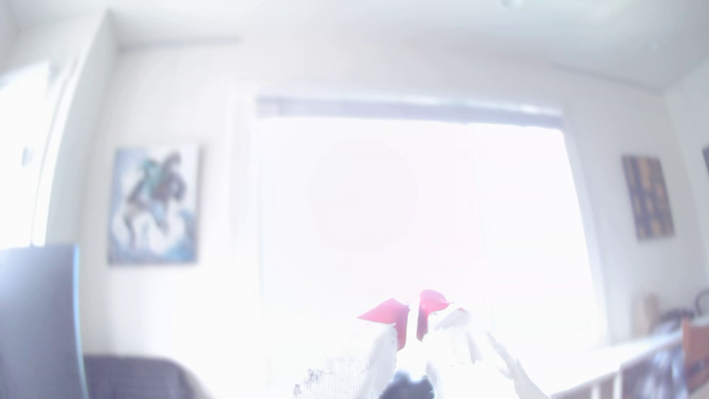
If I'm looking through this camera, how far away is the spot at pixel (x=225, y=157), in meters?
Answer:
1.159 m
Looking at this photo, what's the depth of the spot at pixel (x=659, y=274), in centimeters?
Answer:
125.9 cm
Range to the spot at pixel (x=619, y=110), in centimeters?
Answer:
150.9 cm
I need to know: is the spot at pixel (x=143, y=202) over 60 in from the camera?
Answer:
no
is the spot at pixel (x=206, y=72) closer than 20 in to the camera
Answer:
no
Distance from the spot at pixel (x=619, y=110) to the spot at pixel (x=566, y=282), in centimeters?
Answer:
79.1 cm
